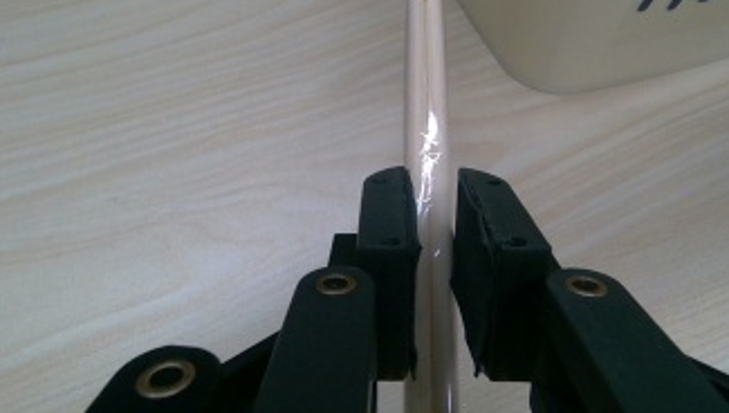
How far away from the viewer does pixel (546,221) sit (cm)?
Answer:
Approximately 17.2cm.
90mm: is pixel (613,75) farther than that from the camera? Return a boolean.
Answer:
True
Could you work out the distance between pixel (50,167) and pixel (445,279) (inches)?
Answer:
Approximately 6.8in.
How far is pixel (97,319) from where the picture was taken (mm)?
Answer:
Approximately 164mm.
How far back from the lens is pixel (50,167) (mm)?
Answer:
Approximately 197mm.
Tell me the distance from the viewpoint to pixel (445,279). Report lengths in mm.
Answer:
Approximately 97mm.
